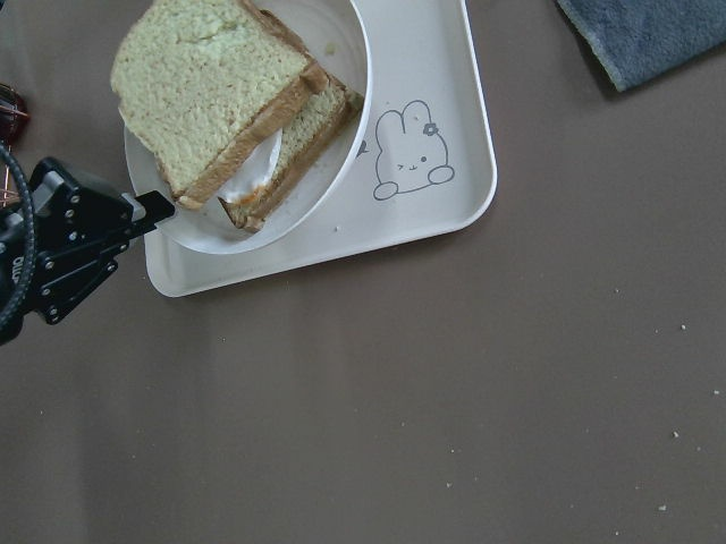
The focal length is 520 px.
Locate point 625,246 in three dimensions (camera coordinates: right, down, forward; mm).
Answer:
(150, -14, 300)

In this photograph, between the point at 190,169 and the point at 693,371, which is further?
the point at 190,169

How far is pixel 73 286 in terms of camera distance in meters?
0.300

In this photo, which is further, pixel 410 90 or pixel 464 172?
pixel 410 90

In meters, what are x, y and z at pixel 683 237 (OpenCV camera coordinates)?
(0.175, -0.018, 0.288)

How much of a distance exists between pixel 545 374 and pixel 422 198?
138 mm

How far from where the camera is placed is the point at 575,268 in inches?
12.27

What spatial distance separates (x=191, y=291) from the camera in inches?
17.17

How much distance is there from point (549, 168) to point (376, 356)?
16.8 centimetres

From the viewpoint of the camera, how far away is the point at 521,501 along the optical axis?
315mm

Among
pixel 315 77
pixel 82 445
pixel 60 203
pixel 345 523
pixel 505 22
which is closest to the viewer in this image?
pixel 60 203

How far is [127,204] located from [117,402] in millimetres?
249

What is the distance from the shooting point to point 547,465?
0.310 metres

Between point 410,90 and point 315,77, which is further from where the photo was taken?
point 410,90

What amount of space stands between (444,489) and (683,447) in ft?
0.461

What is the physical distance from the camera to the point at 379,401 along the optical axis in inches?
14.27

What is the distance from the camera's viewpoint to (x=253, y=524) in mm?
402

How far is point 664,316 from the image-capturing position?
289 millimetres

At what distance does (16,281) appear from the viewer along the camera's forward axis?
26.6cm

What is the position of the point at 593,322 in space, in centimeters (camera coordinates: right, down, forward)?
(13.3, 3.0, 30.5)

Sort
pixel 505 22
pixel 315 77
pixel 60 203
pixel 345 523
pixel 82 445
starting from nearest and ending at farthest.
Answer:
pixel 60 203 → pixel 315 77 → pixel 505 22 → pixel 345 523 → pixel 82 445

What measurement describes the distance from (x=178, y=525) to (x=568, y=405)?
331 mm

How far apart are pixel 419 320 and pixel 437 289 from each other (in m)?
0.024
